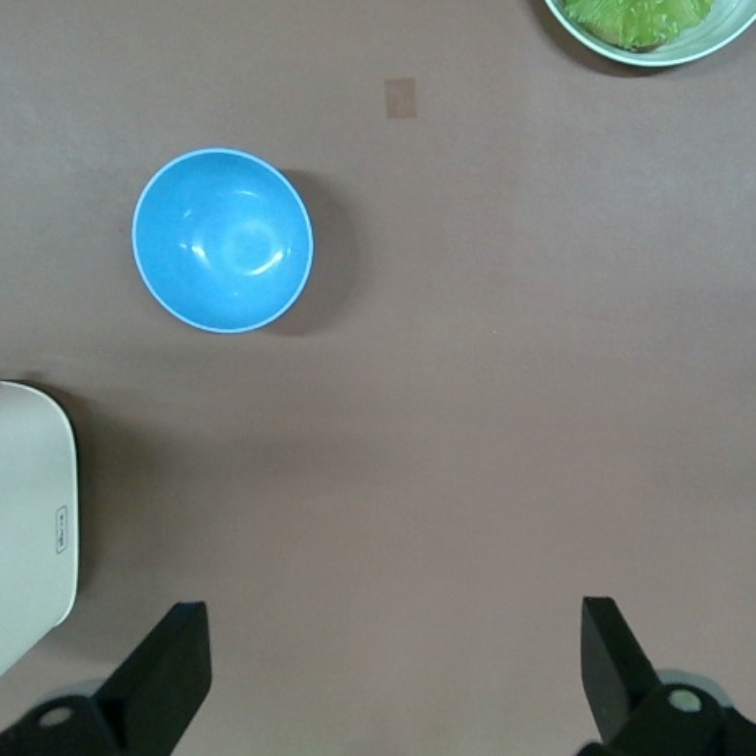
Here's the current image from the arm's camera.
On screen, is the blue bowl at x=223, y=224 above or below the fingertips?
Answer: above
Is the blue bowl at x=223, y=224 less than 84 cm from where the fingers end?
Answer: yes
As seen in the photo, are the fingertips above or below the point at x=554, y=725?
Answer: above
